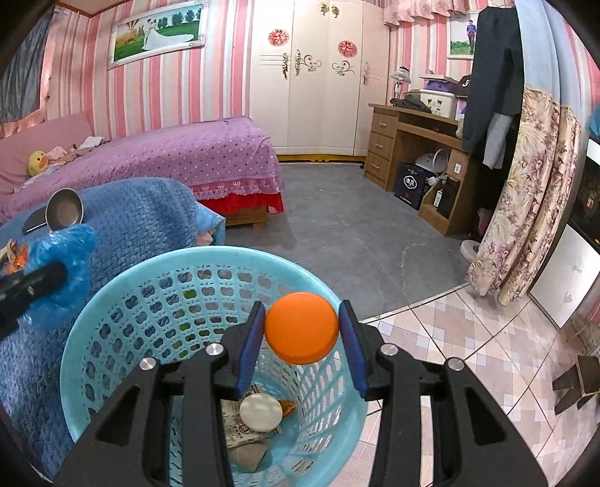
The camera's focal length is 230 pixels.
(1) How far is the spot at (235,86) from where the picture was taken? (Unit: meters)
Solution: 2.23 meters
(2) Quick one: depth of the spot at (421,151)? (Unit: meters)
Solution: 1.63 meters
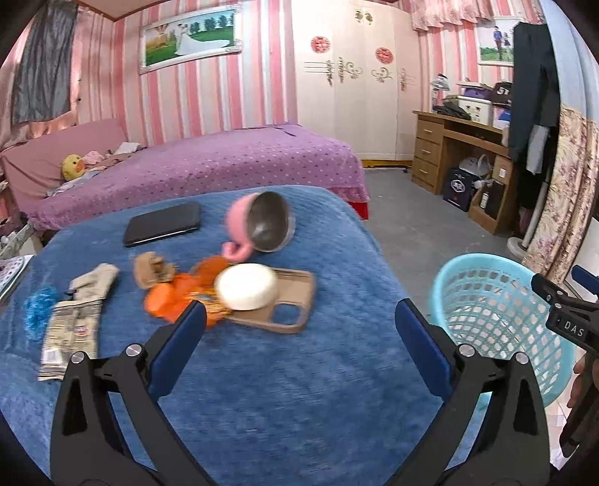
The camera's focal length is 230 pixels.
(3) How far is the spot at (377,145) from where the picture was taken? (Unit: meters)
Solution: 2.40 meters
(4) Quick one: depth of the spot at (228,378)? (Unit: meters)
Solution: 0.15 meters
